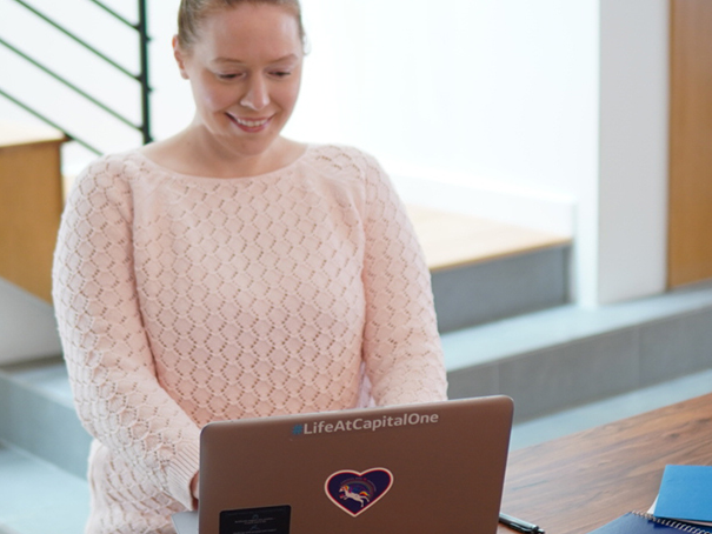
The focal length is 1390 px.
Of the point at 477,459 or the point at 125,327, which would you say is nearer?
the point at 477,459

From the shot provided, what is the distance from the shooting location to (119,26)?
434 cm

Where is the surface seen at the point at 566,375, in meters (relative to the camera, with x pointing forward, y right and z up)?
(3.51, 0.54, -0.28)

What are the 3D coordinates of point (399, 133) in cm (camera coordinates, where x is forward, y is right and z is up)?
(438, 14, 42)

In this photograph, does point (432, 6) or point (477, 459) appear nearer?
point (477, 459)

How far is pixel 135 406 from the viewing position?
174cm

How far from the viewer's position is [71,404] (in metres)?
3.10

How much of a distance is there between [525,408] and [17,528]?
4.18 feet

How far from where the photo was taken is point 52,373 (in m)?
3.39

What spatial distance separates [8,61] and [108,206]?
254 centimetres

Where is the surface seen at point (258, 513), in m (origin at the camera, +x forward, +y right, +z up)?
(1.38, -0.10, -0.25)

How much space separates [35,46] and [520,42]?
1.46 meters

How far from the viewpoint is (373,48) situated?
4.40 metres

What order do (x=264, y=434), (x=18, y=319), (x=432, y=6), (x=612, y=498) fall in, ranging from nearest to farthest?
(x=264, y=434) < (x=612, y=498) < (x=18, y=319) < (x=432, y=6)

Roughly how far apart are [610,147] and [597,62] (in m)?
0.24

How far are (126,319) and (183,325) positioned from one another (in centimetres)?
8

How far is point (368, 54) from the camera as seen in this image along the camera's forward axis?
14.5ft

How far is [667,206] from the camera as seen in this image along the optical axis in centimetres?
392

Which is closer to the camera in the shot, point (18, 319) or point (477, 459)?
point (477, 459)

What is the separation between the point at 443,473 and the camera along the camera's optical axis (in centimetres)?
142

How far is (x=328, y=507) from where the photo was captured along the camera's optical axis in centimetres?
140

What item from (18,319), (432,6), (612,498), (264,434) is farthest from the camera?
(432,6)

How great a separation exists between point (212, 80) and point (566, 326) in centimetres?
205
